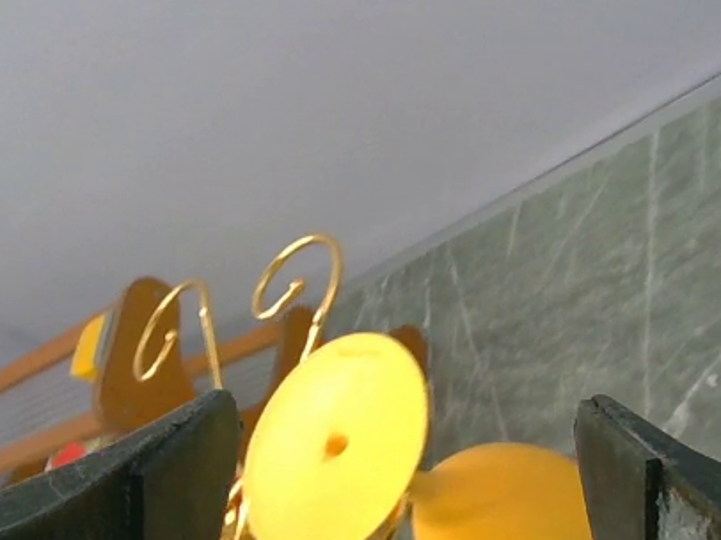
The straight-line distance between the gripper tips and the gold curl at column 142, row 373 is 36.1 centimetres.
